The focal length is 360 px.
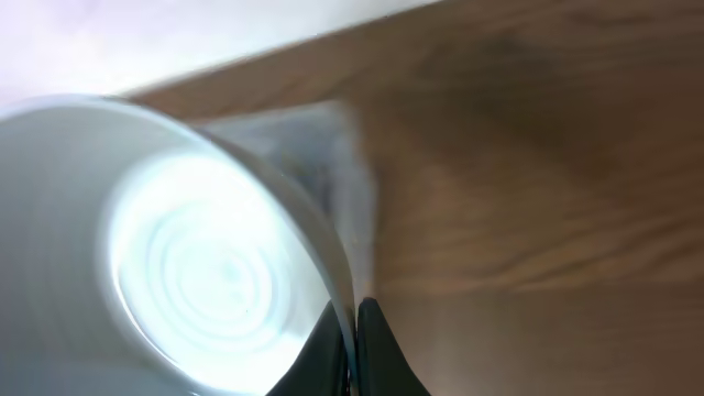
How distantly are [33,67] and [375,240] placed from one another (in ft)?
1.85

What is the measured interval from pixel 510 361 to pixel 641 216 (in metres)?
0.17

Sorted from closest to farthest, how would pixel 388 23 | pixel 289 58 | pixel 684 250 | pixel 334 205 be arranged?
pixel 684 250
pixel 334 205
pixel 388 23
pixel 289 58

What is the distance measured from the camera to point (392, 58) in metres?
0.44

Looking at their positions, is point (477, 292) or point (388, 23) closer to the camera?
point (477, 292)

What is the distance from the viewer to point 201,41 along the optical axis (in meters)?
0.49

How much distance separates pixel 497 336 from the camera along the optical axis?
12.97 inches

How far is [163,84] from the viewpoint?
1.886 ft

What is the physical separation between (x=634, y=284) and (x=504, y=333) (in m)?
0.12

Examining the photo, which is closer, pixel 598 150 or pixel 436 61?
pixel 598 150

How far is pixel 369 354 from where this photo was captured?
0.07 m

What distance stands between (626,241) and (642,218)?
2.5 centimetres

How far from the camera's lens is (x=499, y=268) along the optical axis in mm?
343

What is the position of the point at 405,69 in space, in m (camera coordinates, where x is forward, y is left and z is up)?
(0.434, -0.069, 0.154)

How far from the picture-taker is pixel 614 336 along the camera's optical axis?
299 mm

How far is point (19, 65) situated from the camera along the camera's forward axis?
51.5 cm

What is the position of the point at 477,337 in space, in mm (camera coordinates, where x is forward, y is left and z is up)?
(335, -122, -133)
